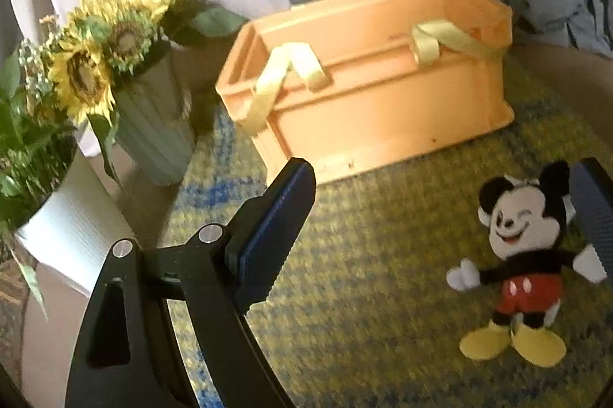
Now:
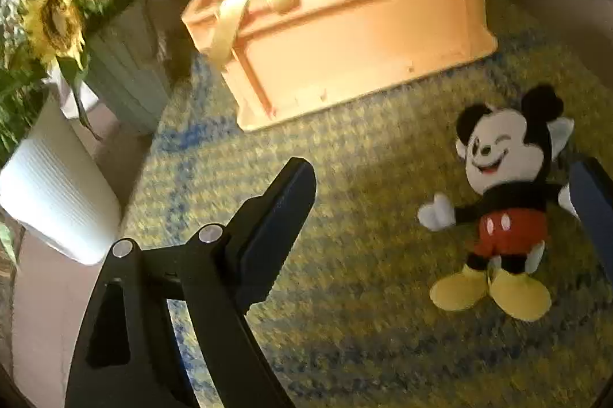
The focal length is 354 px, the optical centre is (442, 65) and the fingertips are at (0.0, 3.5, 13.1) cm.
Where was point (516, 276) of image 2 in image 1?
[536, 330]
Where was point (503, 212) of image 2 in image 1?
[525, 276]
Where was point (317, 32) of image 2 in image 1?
[347, 106]
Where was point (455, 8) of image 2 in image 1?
[476, 84]
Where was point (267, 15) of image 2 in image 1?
[301, 91]
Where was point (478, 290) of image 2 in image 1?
[502, 342]
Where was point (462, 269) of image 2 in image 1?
[488, 325]
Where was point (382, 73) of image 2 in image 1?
[407, 144]
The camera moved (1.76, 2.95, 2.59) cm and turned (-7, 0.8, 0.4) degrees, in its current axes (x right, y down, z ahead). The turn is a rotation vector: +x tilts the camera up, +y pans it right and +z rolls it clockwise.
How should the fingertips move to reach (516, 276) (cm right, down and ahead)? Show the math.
Match in image 1: (536, 330)
Lens distortion: too large to triangulate
Depth by eye: about 16.3 cm
Right of the camera: about 4.0 cm
Down from the camera: about 11.4 cm
From the fingertips = (right, down, depth) - fingertips = (4.0, 11.4, 16.3) - (0.0, 3.5, 13.1) = (4.0, 7.9, 3.2) cm
Is that point where the fingertips would close? no
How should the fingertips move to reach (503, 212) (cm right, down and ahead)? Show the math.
Match in image 1: (525, 276)
Lens distortion: too large to triangulate
Depth by eye: about 19.3 cm
Right of the camera: about 3.6 cm
Down from the camera: about 8.6 cm
From the fingertips = (right, down, depth) - fingertips = (3.6, 8.6, 19.3) - (0.0, 3.5, 13.1) = (3.6, 5.1, 6.2) cm
Is that point where the fingertips would close? no
